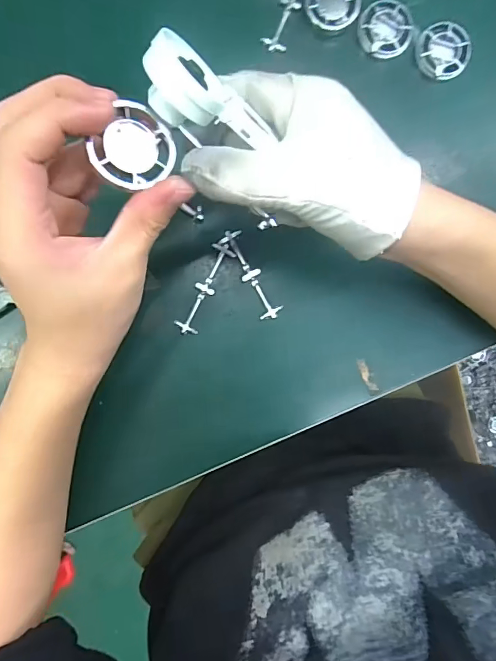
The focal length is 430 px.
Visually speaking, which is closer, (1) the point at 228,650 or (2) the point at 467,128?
(1) the point at 228,650

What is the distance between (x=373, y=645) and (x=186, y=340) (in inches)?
9.43

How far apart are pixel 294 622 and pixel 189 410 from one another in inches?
6.88

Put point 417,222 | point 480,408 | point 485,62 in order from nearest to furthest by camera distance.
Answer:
point 417,222 → point 485,62 → point 480,408

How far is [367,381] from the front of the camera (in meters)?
0.339

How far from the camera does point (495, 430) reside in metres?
1.091

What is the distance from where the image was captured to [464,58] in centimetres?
33.0

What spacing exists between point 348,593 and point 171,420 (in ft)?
0.600

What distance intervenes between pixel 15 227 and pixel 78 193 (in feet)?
0.160

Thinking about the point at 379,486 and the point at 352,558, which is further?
the point at 379,486

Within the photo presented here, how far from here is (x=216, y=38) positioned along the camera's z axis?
32.2 cm

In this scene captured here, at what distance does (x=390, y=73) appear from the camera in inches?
13.83

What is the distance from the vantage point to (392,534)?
13.52 inches

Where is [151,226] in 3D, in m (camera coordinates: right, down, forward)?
(-0.045, -0.049, 0.203)

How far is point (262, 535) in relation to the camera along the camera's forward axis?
38.5 cm

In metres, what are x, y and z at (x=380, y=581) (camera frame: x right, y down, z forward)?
(0.097, 0.185, 0.319)

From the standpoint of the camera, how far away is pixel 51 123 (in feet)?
0.559

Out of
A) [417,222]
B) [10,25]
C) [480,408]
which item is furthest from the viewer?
[480,408]

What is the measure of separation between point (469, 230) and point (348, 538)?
0.826 ft

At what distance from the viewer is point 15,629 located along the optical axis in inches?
10.72

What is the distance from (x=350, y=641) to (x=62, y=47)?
45.8cm

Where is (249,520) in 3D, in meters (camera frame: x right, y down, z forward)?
(0.001, 0.175, 0.399)
